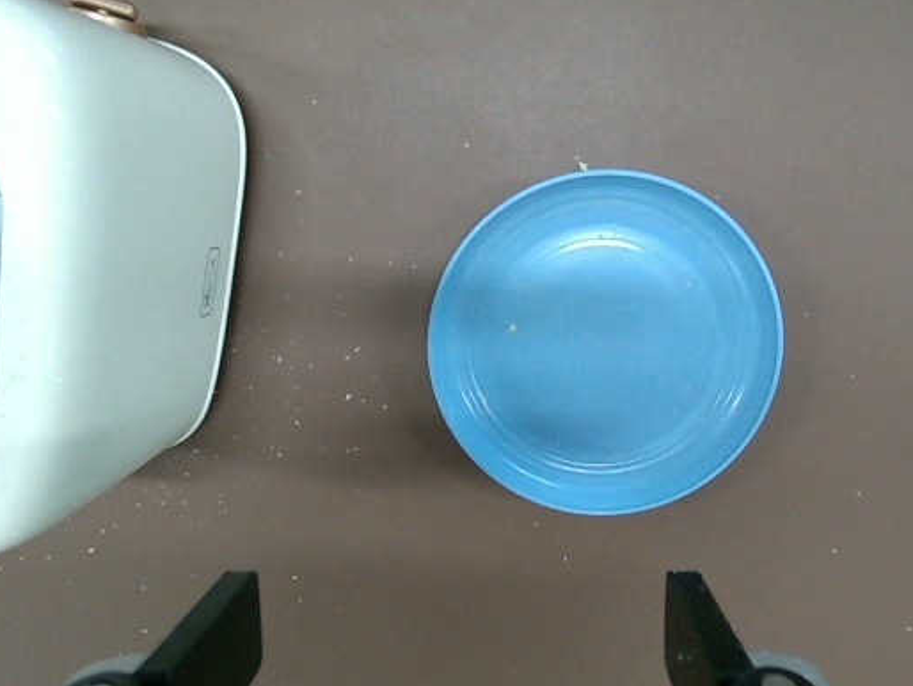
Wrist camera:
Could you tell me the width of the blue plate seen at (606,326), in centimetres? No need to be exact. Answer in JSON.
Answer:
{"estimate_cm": 20}
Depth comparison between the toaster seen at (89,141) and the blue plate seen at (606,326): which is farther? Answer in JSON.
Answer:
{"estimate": "blue plate"}
